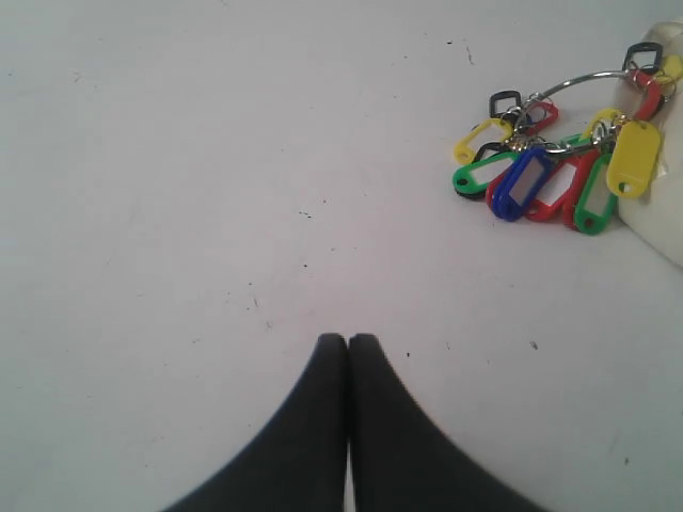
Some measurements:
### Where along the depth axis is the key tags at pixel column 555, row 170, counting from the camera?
31.7 cm

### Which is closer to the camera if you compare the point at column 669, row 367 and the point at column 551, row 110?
The point at column 669, row 367

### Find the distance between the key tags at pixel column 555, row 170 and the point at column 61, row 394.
29.2 cm

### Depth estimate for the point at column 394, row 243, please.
30.6 cm

